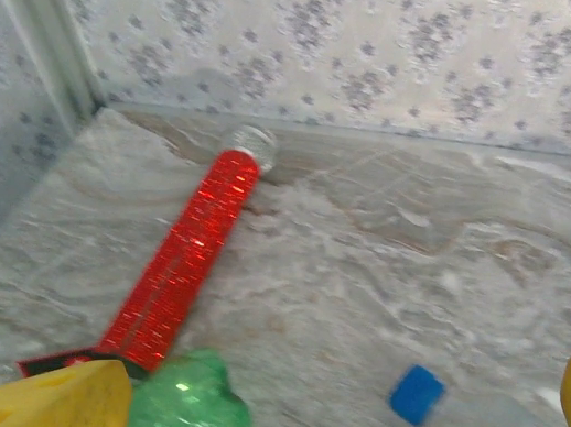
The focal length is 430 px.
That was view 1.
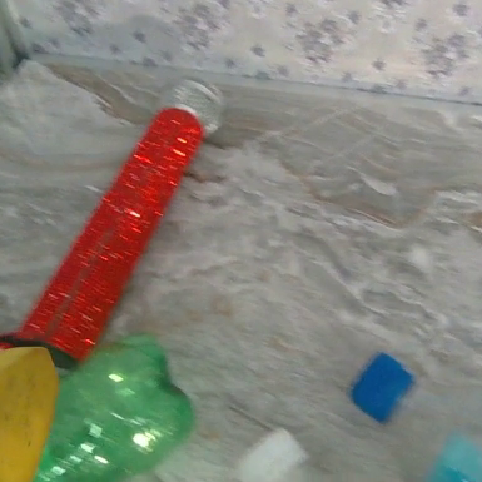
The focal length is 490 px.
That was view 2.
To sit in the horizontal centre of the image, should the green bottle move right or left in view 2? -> right
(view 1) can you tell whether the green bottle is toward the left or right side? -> left
